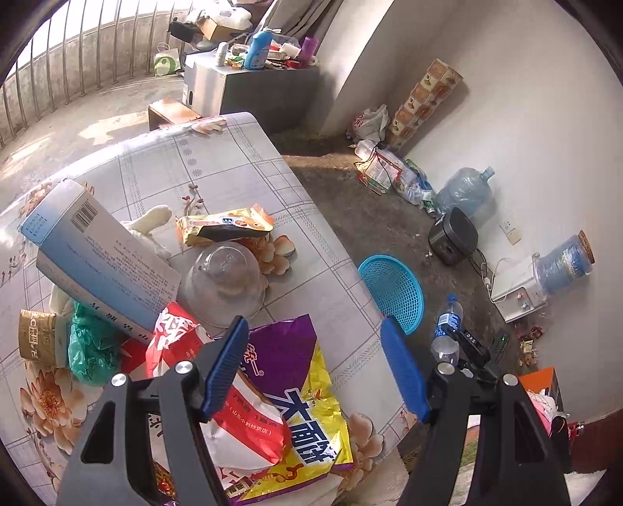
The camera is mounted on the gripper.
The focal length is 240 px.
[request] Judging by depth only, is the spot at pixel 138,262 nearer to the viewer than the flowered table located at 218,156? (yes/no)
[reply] yes
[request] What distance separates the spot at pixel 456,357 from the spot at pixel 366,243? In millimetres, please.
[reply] around 698 millimetres
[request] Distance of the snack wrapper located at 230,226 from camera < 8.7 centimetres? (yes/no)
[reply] no
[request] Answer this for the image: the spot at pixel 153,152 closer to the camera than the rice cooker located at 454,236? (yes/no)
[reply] yes
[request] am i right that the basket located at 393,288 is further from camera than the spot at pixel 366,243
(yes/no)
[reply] no
